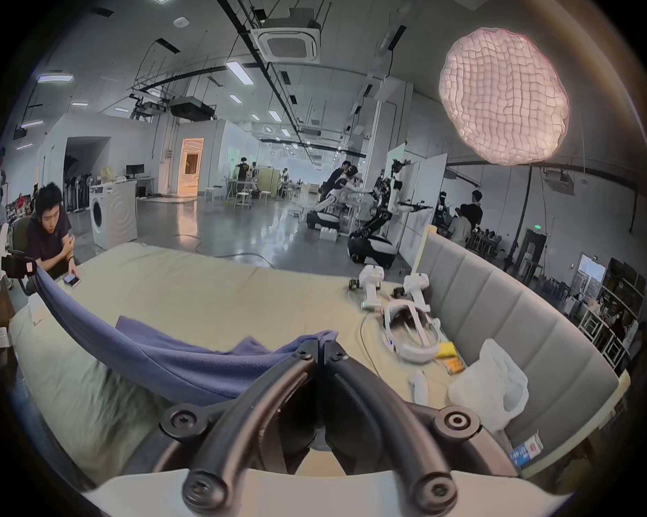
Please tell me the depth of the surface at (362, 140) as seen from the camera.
6.18 m
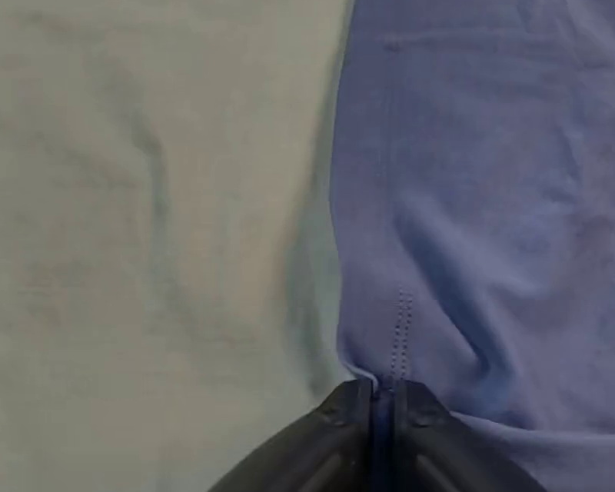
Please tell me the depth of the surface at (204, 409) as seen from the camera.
0.16 m
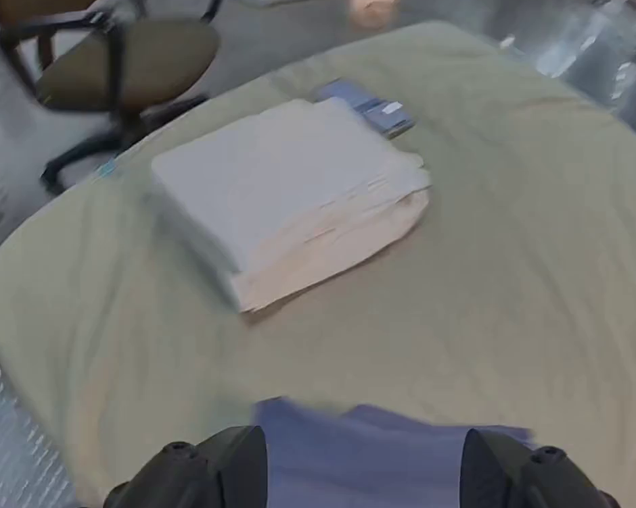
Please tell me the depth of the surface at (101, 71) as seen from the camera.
0.67 m
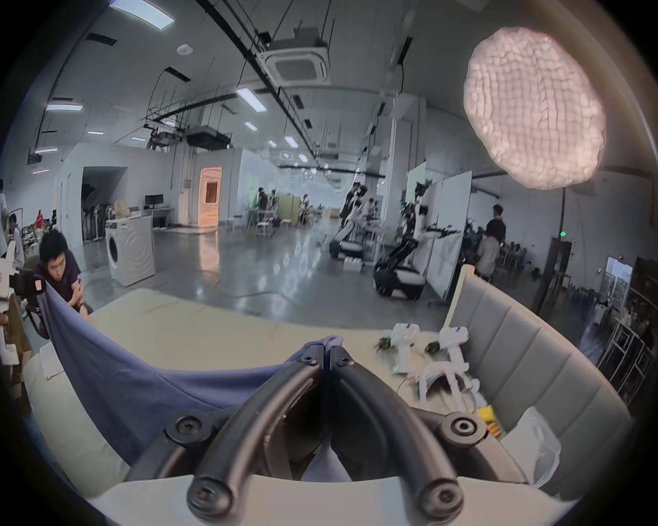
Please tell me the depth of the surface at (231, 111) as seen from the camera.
4.62 m
